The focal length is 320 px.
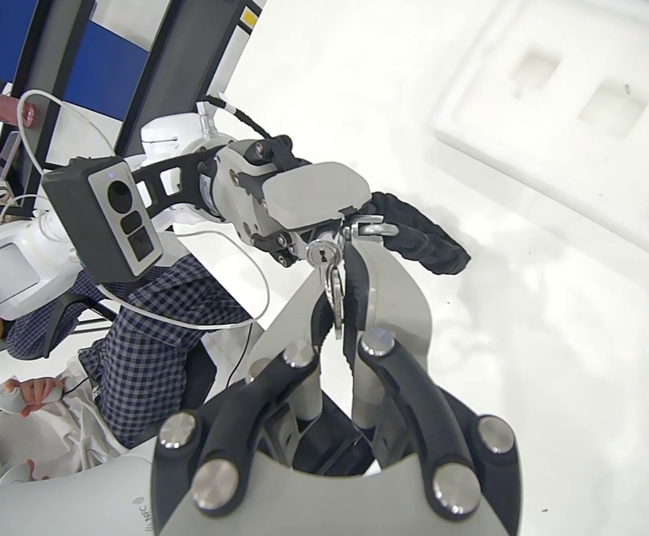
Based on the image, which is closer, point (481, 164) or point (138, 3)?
point (481, 164)

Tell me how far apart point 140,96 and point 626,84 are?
1354 mm

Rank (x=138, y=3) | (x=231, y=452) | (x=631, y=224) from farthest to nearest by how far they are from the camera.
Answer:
1. (x=138, y=3)
2. (x=631, y=224)
3. (x=231, y=452)

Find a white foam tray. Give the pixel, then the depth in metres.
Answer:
[485,105], 0.349 metres

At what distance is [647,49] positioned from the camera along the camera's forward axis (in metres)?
0.263

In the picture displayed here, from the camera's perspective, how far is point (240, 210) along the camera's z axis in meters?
0.238

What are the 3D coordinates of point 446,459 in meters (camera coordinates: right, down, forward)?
(0.023, 0.037, 0.059)

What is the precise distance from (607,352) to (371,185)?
356 millimetres

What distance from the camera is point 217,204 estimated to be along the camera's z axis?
0.824 feet

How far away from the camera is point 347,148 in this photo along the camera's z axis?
0.483 meters

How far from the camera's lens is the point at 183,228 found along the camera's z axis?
2.231ft

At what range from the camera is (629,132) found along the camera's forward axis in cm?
28.0

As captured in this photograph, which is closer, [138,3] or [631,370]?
[631,370]

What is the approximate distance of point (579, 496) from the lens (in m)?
0.325

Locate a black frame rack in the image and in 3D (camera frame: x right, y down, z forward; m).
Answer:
(186, 38), at (-0.447, -0.735, 1.014)

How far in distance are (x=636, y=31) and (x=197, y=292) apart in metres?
0.893

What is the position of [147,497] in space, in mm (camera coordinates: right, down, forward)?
(-200, 257, 357)

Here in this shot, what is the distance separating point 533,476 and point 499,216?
12.44 inches

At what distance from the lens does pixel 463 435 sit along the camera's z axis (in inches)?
2.70
